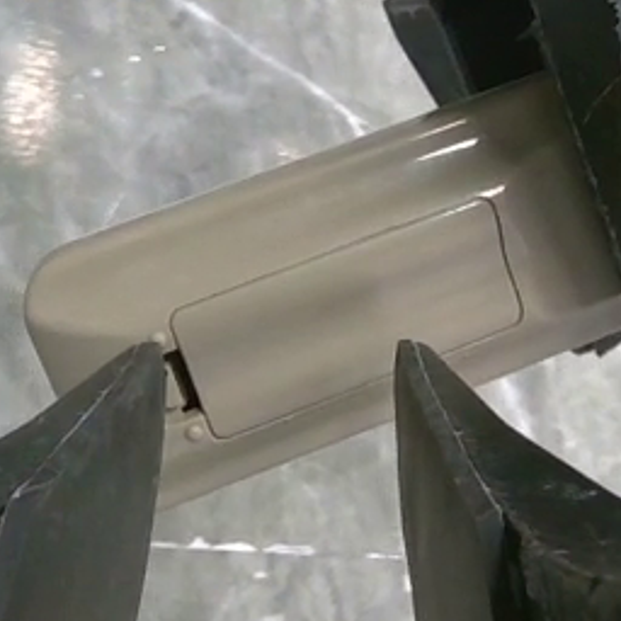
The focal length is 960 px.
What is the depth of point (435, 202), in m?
0.153
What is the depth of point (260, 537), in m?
0.314
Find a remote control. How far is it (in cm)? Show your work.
Position in the image: (340, 282)
Opposite edges: (276, 169), (374, 425)
Apparent span = √((374 - 276)² + (425 - 169)²) = 274 px
True span ≈ 4.5 cm
Distance from the camera = focal length × true span / apparent span = 960 × 4.5 / 274 = 15.8 cm
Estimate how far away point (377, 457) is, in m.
0.344
